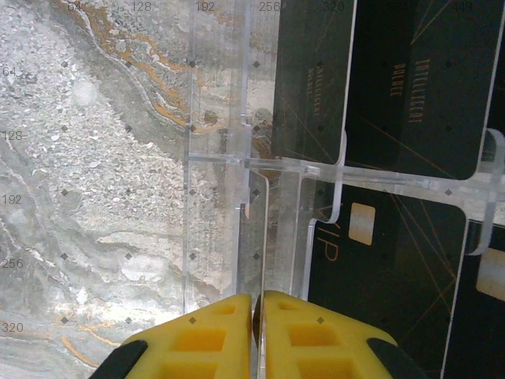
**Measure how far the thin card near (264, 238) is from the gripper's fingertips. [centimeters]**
Approximately 6 cm.

